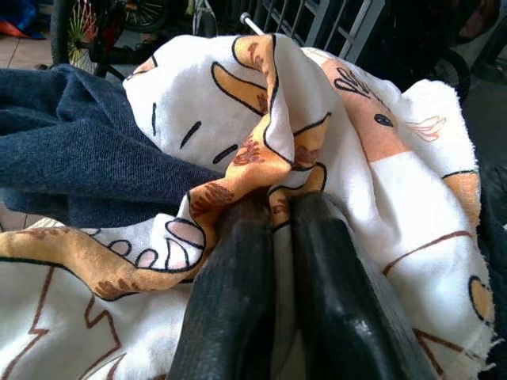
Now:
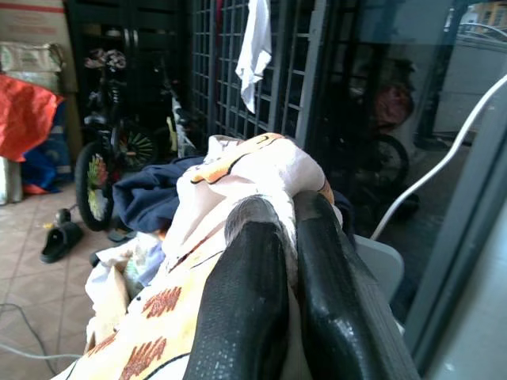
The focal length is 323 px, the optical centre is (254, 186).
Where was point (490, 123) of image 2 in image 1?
out of view
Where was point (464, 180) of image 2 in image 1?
out of view
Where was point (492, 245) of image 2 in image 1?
out of view
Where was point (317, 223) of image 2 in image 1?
on the gripper
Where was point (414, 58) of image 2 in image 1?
out of view
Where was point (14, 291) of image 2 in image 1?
out of view
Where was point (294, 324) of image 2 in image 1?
on the gripper
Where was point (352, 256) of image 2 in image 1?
on the gripper
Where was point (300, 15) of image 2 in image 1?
out of view
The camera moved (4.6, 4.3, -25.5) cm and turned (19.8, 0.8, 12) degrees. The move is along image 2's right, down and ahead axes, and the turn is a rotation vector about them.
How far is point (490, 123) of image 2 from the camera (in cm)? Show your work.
Same point in image 1: out of view, so can't triangulate
Depth ~ 64.2 cm
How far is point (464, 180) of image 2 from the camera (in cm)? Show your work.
Same point in image 1: out of view, so can't triangulate
Depth ~ 69.1 cm
